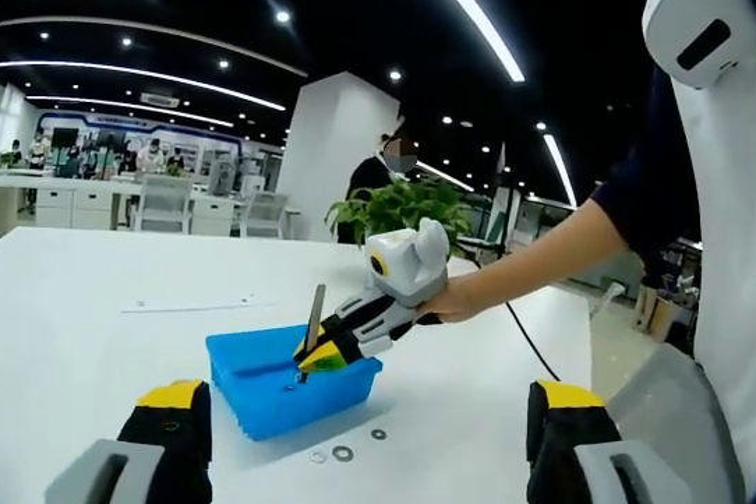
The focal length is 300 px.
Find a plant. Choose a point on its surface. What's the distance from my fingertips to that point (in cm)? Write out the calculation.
Where the fingertips would meet: at (375, 391), depth ≈ 11.6 cm
Plant: at (396, 207), depth ≈ 76.8 cm
Ahead = object depth - fingertip depth = 76.8 - 11.6 = 65.2 cm
Right of the fingertips ≈ 7.4 cm
Down from the fingertips ≈ -17.9 cm
Straight-line distance = sqrt(ahead^2 + right^2 + down^2) = sqrt(65.2^2 + 7.4^2 + (-17.9)^2) = 68.0 cm
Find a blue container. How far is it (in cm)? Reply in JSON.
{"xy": [254, 367], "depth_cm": 31.5}
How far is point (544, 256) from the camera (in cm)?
27.3
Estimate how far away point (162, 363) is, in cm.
26.4
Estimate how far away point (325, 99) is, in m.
3.30
